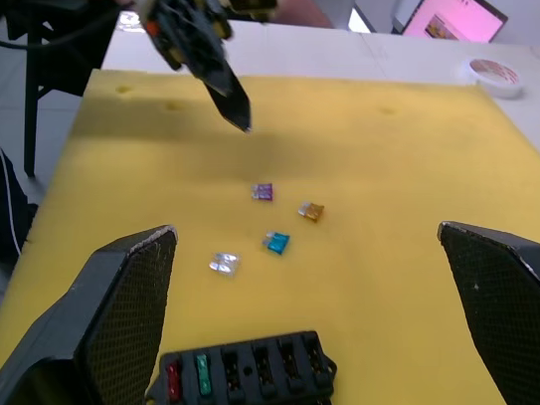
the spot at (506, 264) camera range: 74 millimeters
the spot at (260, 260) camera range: 293 millimeters
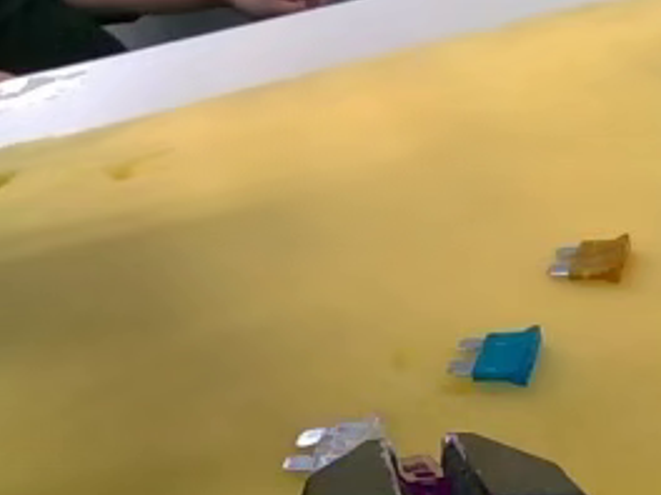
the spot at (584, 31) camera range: 444 millimeters
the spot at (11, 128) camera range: 502 millimeters
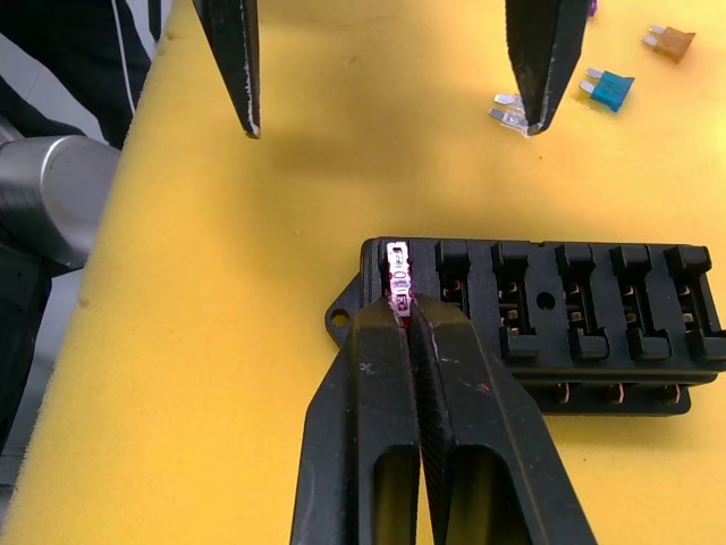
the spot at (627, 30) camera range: 204 millimeters
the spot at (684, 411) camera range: 123 millimeters
